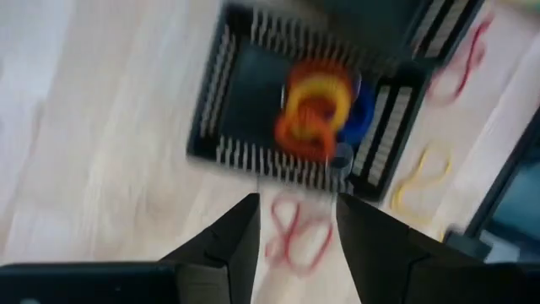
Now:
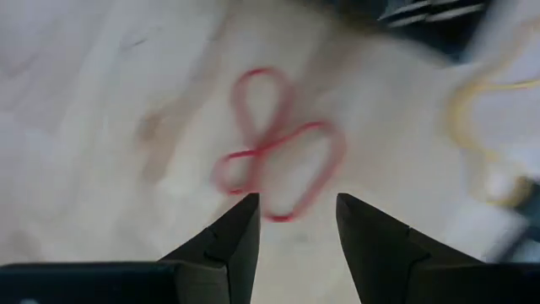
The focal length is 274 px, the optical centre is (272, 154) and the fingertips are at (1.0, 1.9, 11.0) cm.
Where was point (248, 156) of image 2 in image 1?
[281, 241]
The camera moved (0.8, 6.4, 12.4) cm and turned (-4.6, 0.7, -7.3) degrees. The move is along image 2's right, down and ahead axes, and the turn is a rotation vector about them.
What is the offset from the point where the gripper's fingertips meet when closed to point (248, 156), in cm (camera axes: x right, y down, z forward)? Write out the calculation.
In image 1: (281, 241)
Lens distortion: small
With the camera's turn undone = (281, 241) rotated by (4.6, -0.7, 7.3) degrees = (268, 218)
Disparity in y = 218 - 156 = 62 px
Pixels from centre = 218 - 154 = 64 px
Depth = (focal length * move down - pixels from centre * move ahead) / disparity = (274 * 6.4 - 64 * 12.4) / 62 = (1753.6 - 793.6) / 62 = 960 / 62 = 15.5 cm
Right of the camera = (x - centre x) * depth / focal length = (248 - 272) * 15.5 / 274 = -1.4 cm
Down from the camera = (y - centre y) * depth / focal length = (156 - 154) * 15.5 / 274 = 0.1 cm
From the fingertips = (right, down, depth) - fingertips = (-1.4, 0.1, 15.5) - (1.0, 1.9, 11.0) = (-2.4, -1.8, 4.5) cm
Between the fingers? no
